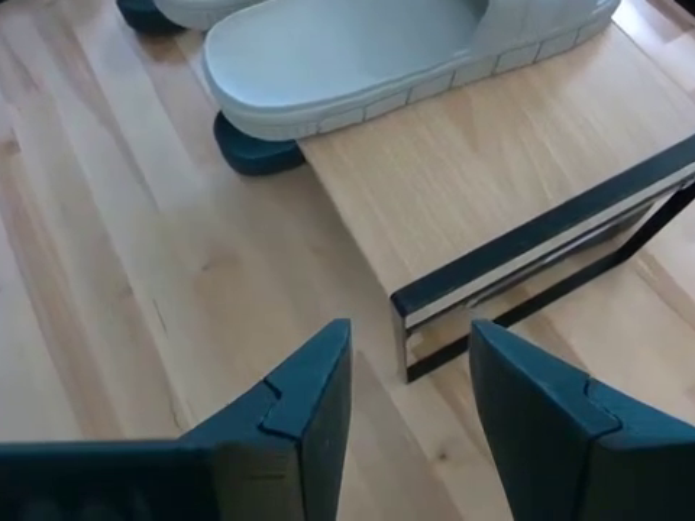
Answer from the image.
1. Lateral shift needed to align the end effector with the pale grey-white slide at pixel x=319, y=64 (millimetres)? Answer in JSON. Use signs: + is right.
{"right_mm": -41}
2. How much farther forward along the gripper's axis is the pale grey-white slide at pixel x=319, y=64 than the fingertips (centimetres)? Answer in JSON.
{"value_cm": 16.4}
